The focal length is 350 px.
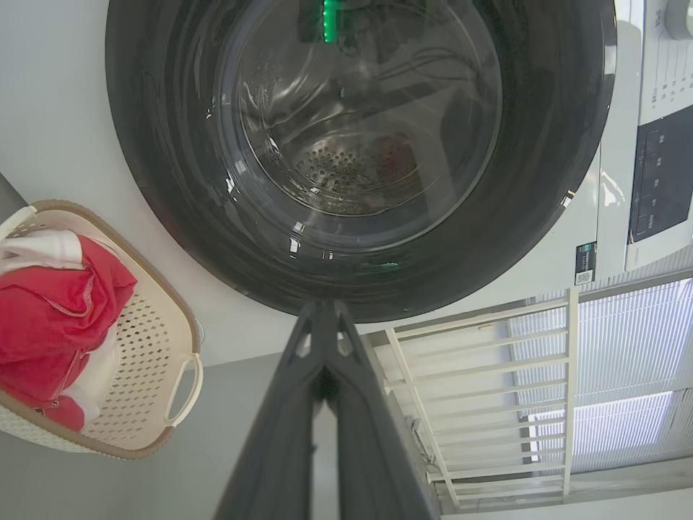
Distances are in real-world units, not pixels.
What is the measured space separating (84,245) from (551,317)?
1967 millimetres

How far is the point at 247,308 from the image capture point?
0.554 m

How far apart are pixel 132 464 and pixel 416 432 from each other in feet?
7.242

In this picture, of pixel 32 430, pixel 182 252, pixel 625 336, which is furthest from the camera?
pixel 625 336

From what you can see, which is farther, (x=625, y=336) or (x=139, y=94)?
(x=625, y=336)

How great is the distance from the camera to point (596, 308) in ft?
5.841

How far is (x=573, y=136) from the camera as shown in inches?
14.12

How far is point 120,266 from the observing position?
1.427 feet

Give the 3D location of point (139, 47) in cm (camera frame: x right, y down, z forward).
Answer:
(-19.7, -20.4, 32.8)

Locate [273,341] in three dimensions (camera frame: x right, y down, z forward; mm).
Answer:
(-123, 143, 593)

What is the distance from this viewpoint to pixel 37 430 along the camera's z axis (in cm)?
32.6

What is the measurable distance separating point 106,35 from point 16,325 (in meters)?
0.295

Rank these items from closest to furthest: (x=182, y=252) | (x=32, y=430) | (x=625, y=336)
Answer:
(x=32, y=430)
(x=182, y=252)
(x=625, y=336)

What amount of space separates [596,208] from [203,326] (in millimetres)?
591

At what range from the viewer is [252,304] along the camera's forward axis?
54.8 centimetres

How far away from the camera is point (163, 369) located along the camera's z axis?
1.717 feet

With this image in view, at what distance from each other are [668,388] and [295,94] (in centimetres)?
280.0

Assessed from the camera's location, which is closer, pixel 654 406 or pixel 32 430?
pixel 32 430

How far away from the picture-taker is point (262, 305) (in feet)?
1.794

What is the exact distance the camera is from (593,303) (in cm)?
176.5

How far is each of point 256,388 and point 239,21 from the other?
33.18 inches

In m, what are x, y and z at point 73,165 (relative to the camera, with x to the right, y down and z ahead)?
(-0.349, -0.122, 0.429)
